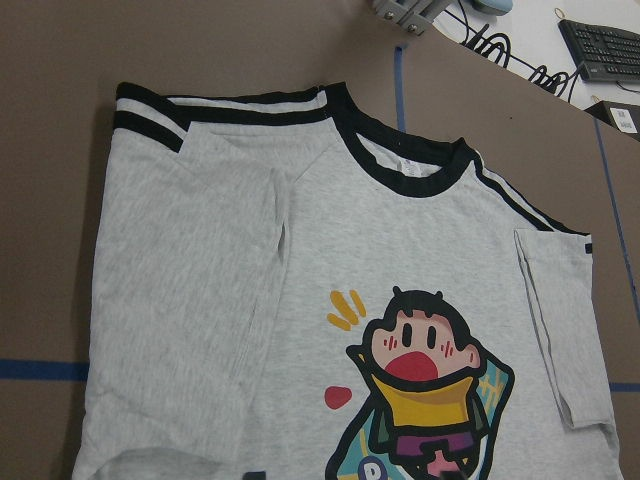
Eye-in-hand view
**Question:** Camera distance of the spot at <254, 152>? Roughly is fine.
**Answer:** 36 cm

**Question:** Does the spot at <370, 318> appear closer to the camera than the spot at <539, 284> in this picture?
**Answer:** yes

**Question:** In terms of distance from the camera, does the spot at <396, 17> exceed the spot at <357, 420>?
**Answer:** yes

